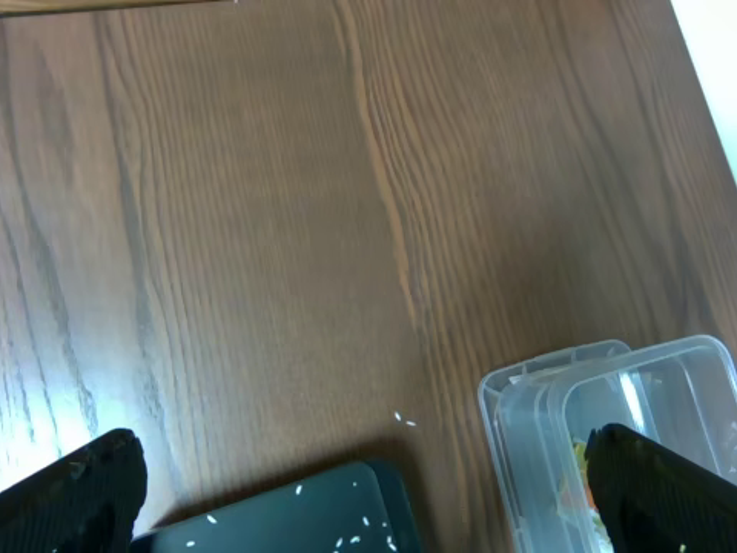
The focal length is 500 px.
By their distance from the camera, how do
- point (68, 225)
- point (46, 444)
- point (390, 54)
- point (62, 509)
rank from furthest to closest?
point (390, 54) → point (68, 225) → point (46, 444) → point (62, 509)

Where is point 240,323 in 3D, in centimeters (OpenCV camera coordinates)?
(-9.4, 3.4, 36.5)

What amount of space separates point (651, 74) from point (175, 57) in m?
0.443

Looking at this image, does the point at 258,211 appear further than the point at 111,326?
Yes

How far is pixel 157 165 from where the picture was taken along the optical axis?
37.5cm

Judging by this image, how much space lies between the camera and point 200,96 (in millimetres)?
392

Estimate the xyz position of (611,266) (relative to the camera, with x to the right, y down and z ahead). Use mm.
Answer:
(213, -9, 439)

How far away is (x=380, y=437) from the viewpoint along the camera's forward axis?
370mm

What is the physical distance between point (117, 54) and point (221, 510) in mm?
350

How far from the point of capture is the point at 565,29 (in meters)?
0.478

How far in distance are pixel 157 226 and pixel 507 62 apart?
0.338 m

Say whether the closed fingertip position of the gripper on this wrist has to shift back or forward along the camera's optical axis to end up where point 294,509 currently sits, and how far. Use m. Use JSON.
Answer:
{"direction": "forward", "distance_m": 0.250}

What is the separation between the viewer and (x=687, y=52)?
0.504 metres

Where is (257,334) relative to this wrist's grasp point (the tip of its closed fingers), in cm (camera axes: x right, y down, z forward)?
(-8.0, 0.8, 27.1)

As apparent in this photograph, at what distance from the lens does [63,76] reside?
0.373 meters

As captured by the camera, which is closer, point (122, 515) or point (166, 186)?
point (122, 515)

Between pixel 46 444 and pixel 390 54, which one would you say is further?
pixel 390 54

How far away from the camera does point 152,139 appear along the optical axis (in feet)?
1.240

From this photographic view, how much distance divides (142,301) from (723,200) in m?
0.527

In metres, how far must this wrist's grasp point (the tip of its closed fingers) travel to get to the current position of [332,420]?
0.281

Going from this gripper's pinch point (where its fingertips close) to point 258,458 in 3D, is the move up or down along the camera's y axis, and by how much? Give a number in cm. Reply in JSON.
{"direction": "down", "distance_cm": 9.5}

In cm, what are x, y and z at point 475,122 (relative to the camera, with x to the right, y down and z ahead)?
(9.3, -13.5, 43.8)

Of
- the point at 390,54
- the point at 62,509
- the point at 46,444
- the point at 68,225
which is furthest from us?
the point at 390,54

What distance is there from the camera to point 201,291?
0.364 metres

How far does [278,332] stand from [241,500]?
0.389 ft

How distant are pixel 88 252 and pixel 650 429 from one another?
1.463ft

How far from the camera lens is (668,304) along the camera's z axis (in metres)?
0.443
